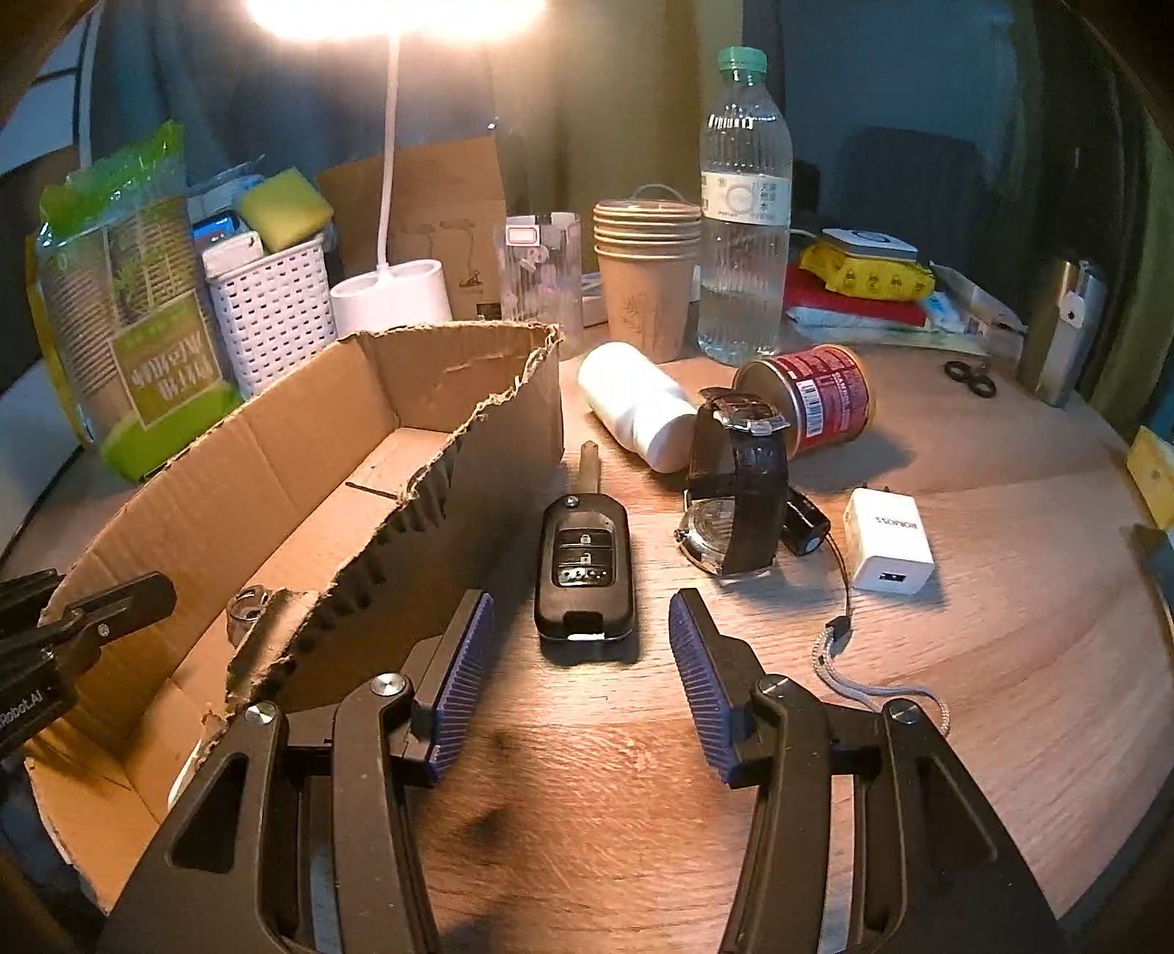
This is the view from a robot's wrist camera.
Query: Does a tool sliding straight from the white wall charger to the car key @ (585,591) move toward the image's right edge?
Result: No.
Query: If I poke the left side of the white wall charger, as seen in the image, does it move closer to the car key @ (585,591)?
Result: No.
